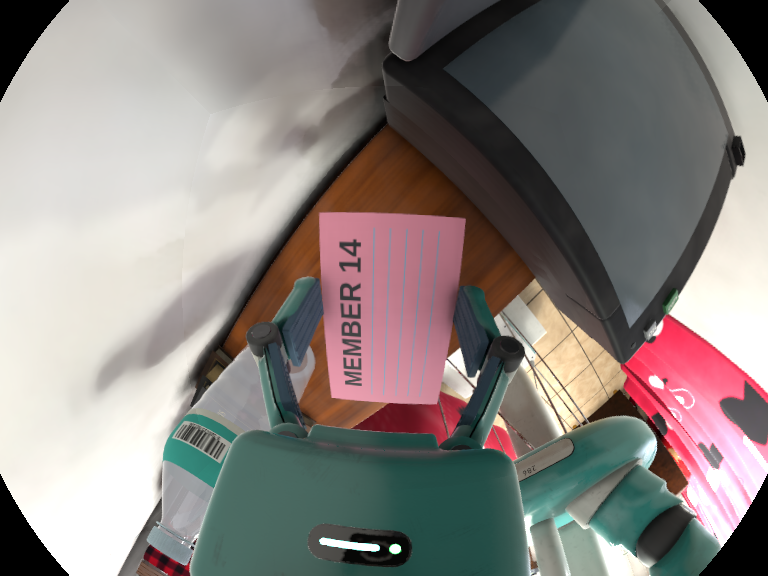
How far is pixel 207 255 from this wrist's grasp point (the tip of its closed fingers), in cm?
13.4

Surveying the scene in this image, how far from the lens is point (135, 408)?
0.152m

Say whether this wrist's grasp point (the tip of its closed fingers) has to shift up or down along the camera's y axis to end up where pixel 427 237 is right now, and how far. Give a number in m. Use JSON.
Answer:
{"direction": "up", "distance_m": 0.036}

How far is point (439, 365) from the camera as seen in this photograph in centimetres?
15.6

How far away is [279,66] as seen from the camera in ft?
0.244

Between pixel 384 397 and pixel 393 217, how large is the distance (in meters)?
0.120

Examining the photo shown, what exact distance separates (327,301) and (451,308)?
7.1cm

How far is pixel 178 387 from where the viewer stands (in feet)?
0.906

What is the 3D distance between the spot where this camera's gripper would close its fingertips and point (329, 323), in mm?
39

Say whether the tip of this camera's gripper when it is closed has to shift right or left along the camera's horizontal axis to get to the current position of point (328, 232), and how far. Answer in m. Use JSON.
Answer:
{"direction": "left", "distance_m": 0.031}

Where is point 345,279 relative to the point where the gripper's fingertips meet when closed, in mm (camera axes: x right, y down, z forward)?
(-23, -15, 4)

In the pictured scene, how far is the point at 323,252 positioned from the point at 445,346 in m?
0.091

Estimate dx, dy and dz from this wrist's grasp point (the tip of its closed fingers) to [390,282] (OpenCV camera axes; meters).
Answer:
(0.001, -0.013, 0.003)

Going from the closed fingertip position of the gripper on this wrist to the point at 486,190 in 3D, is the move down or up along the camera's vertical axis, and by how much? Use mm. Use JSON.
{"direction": "up", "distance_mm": 82}

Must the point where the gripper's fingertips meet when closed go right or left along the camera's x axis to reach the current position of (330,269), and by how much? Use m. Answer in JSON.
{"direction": "left", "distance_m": 0.031}

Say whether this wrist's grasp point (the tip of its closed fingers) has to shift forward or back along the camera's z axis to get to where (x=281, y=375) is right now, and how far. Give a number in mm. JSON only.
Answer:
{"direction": "back", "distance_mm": 55}

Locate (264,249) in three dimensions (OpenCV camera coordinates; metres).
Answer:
(-0.138, -0.044, 0.272)

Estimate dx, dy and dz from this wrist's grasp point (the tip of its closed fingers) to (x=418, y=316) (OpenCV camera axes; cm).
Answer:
(1.8, 0.6, 0.9)

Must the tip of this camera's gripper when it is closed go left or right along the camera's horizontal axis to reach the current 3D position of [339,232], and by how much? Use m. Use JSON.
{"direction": "left", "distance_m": 0.025}

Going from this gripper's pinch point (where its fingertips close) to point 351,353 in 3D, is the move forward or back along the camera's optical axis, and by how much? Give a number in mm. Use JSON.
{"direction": "forward", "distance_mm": 21}
